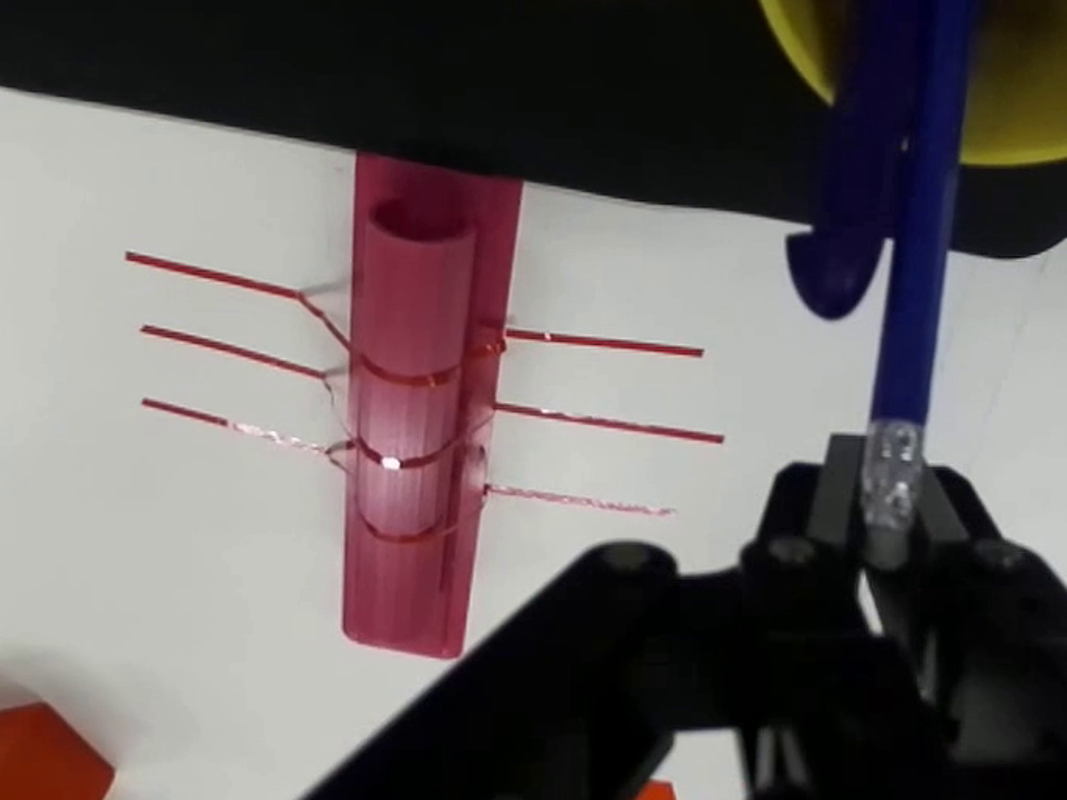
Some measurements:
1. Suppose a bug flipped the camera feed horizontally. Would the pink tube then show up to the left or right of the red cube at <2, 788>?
left
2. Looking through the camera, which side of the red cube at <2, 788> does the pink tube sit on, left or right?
right
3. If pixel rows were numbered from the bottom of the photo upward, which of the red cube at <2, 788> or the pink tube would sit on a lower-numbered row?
the red cube
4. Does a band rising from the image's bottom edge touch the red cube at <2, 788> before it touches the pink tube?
yes
